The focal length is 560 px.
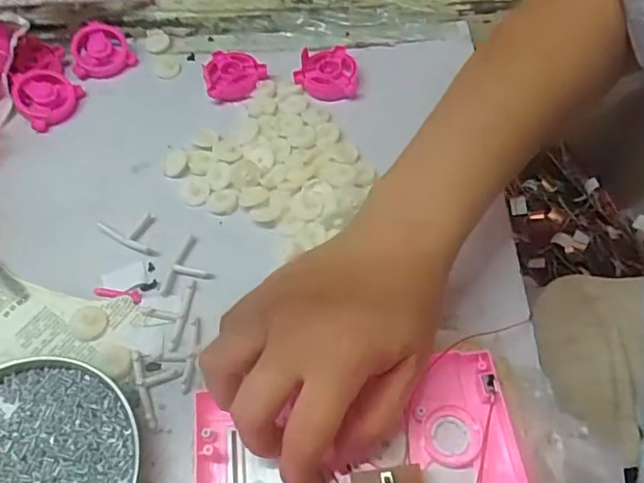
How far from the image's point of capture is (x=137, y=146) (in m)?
0.462

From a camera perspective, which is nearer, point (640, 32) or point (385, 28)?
point (640, 32)

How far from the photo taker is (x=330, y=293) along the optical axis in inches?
10.01

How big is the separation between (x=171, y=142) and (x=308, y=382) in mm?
283

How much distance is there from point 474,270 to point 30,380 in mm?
291

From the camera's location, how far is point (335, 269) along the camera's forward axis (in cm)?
26.0

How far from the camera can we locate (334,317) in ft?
0.821

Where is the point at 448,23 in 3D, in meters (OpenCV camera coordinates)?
(0.119, -0.206, 0.526)

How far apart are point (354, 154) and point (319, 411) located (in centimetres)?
24.2

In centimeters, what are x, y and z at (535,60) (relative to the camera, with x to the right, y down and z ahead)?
(12.7, -10.8, 33.1)

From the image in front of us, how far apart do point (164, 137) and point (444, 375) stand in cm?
29.9

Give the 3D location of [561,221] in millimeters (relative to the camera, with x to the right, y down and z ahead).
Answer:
(345, -29, 803)

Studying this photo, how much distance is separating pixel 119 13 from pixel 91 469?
1.346ft

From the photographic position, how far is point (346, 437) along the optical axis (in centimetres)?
27.2

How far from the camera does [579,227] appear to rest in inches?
30.91

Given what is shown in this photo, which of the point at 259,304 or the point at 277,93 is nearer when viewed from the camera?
the point at 259,304

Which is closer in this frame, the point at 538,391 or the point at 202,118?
the point at 538,391

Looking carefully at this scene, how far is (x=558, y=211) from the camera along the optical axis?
81.4 centimetres

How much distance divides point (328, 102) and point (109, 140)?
18.6 centimetres

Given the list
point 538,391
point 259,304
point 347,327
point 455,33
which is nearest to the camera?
point 347,327

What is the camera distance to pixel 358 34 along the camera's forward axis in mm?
519

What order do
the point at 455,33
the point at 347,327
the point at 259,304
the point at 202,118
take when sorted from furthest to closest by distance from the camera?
the point at 455,33
the point at 202,118
the point at 259,304
the point at 347,327

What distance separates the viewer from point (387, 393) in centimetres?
26.8
